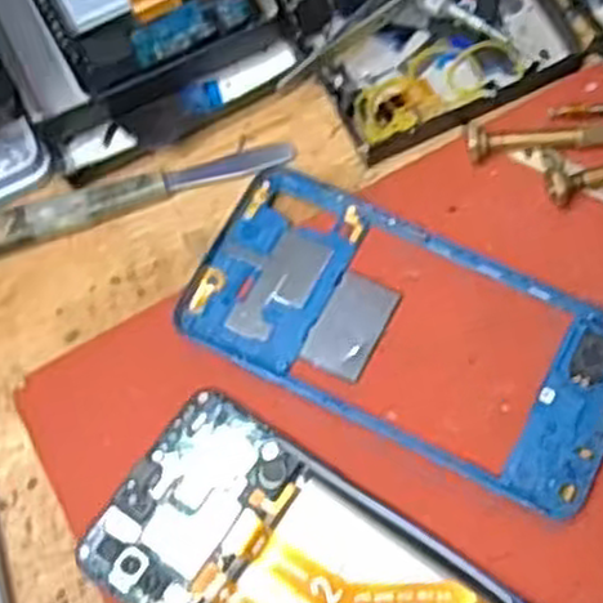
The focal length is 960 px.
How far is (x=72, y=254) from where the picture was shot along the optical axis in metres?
0.374

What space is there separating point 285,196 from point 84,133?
0.083m

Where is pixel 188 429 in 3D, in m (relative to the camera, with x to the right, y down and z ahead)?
(-0.037, 0.043, 0.336)

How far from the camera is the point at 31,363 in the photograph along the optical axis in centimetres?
36.4

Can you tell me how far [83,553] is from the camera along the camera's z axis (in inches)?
12.94

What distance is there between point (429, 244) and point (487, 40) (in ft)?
0.294

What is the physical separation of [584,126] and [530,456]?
12.6cm

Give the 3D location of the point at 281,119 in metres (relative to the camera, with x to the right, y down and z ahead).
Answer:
(-0.007, -0.072, 0.382)

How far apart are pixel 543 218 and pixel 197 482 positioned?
0.154 metres

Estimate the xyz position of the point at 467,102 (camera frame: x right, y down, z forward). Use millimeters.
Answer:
(65, -78, 370)

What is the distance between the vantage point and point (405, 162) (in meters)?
0.367

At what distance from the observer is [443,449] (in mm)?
326

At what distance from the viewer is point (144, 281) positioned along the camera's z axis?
369mm

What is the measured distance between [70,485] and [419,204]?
157 mm

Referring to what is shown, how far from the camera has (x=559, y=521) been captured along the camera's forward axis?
31.1cm

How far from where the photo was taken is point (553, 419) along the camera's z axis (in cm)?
32.2

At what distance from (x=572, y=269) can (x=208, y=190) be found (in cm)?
14.2

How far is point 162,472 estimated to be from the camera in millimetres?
332
